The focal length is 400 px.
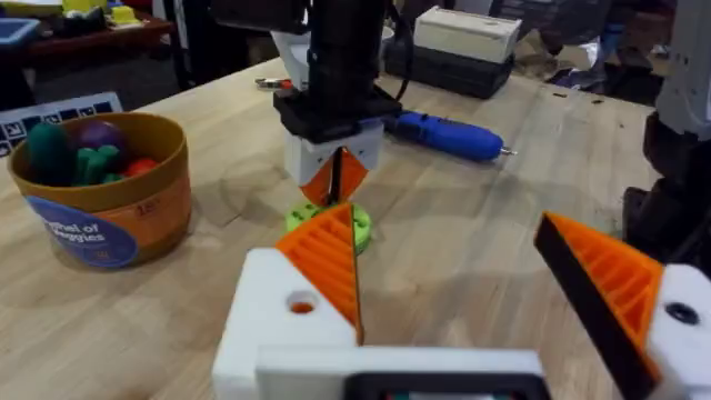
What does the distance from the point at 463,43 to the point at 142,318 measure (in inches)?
28.47

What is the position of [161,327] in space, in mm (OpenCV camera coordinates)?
(-155, 100, 329)

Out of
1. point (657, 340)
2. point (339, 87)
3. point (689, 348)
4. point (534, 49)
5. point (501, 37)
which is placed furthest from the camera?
point (534, 49)

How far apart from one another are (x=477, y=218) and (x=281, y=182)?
0.241 m

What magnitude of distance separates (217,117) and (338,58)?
15.11 inches

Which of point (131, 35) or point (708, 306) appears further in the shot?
point (131, 35)

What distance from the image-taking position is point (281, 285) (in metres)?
0.140

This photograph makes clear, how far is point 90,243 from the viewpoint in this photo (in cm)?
34.5

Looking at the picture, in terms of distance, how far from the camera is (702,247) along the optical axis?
39.5 centimetres

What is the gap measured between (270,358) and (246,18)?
0.963 ft

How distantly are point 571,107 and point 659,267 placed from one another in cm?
73.1

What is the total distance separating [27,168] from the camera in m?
0.350

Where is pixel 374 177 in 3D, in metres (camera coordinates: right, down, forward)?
(0.030, -0.035, 0.530)

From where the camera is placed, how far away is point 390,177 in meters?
0.533

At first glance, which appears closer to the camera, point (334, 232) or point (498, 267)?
point (334, 232)

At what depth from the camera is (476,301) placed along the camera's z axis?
372 mm

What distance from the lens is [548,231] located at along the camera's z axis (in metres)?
0.183

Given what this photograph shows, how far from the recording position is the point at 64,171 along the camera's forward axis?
14.20 inches

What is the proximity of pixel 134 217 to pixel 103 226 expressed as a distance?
24 mm

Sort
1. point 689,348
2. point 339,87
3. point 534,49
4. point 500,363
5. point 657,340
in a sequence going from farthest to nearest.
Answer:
point 534,49 > point 339,87 > point 657,340 > point 689,348 > point 500,363

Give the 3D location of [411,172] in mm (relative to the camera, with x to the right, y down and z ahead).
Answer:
(80, -42, 547)

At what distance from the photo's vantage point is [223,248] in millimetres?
407

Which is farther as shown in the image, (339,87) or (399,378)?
(339,87)
